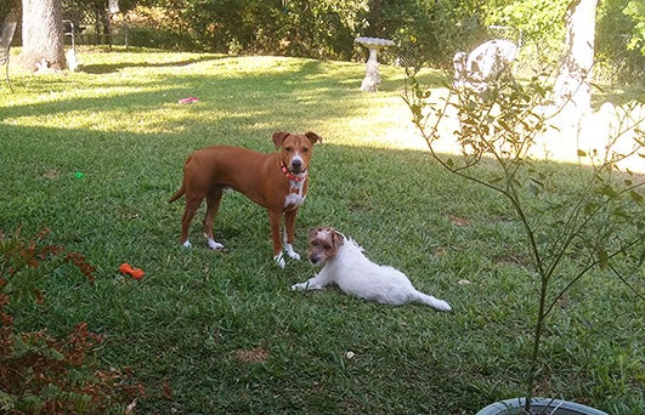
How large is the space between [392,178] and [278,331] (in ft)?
10.3

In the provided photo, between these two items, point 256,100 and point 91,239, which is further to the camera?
point 256,100

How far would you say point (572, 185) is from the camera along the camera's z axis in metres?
5.93

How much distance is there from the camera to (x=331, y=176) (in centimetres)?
590

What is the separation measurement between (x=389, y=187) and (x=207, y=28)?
16913 mm

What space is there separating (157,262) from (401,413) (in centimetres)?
206

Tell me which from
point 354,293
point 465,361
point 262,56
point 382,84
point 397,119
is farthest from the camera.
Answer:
point 262,56

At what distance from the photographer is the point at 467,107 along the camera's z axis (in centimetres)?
189

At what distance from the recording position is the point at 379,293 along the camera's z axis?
3433 mm

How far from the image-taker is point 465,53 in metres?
2.02

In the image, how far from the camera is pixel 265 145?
22.9 ft

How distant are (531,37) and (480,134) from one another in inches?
380

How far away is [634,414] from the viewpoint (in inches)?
97.4

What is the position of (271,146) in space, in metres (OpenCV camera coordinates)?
(-0.61, -0.73, 6.95)

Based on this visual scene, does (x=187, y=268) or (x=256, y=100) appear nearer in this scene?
(x=187, y=268)

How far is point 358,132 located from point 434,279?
15.4 feet

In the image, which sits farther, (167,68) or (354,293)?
(167,68)

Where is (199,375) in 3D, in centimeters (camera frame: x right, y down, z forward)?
(-57, 78, 273)

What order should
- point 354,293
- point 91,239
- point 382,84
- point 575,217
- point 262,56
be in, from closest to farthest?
point 575,217 → point 354,293 → point 91,239 → point 382,84 → point 262,56

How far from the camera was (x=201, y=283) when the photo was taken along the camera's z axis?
12.0ft

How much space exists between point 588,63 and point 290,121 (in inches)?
211

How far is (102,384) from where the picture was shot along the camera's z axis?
1.87 m

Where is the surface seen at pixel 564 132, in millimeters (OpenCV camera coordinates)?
(3693, -1141, 8753)
